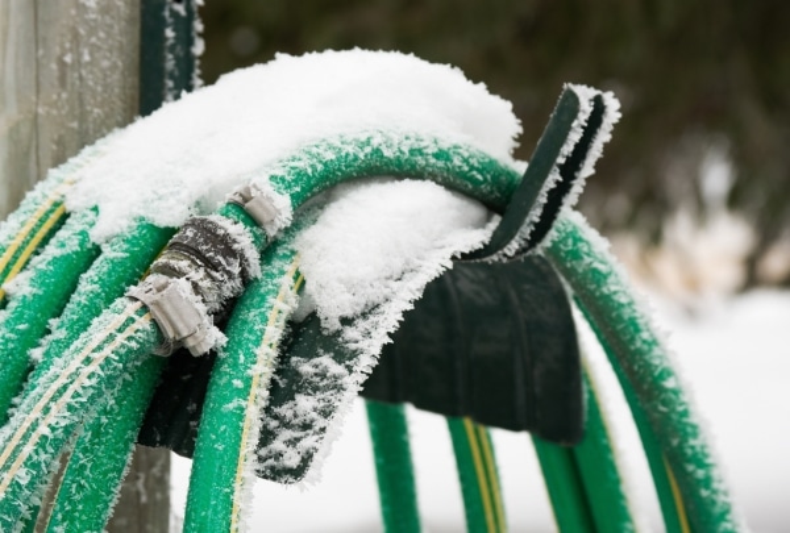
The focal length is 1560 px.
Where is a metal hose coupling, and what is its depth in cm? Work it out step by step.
Position in the image: (196, 282)
Edge pixels: (157, 353), (231, 220)
Size in pixels = sqrt((231 - 157)**2 + (353 - 220)**2) = 152 px
True size ~ 6.2 cm
Distance = focal length * true size / size in pixels = 1560 * 6.2 / 152 = 63.6 cm
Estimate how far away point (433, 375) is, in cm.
83.9
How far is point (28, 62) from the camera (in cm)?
75.2
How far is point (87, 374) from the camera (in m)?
0.607
